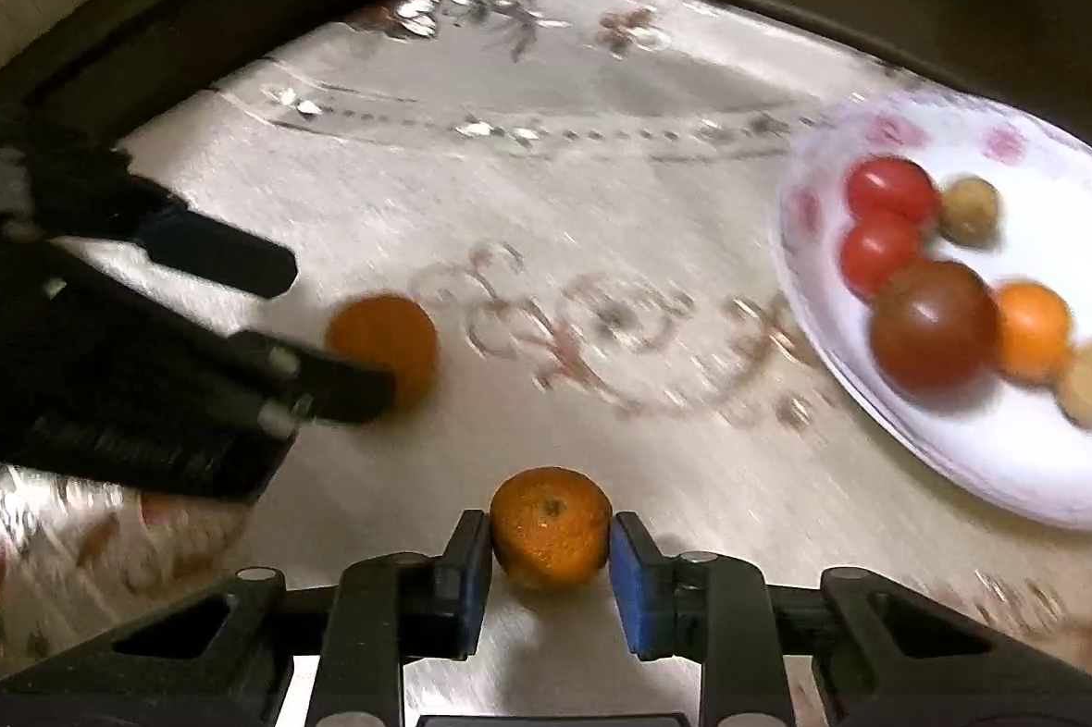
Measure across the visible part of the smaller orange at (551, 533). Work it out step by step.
Actual size ≈ 2.6 cm
Edges: (551, 467), (551, 592)
Apparent size = 592 - 467 = 125 px
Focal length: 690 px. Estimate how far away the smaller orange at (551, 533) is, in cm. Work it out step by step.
Distance from the camera = focal length * actual size / apparent size = 690 * 2.6 / 125 = 14.4 cm
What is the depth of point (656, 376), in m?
0.21
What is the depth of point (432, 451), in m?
0.20
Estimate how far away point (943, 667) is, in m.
0.06
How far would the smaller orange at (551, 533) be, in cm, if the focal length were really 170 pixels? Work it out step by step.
Distance from the camera = focal length * actual size / apparent size = 170 * 2.6 / 125 = 3.5 cm
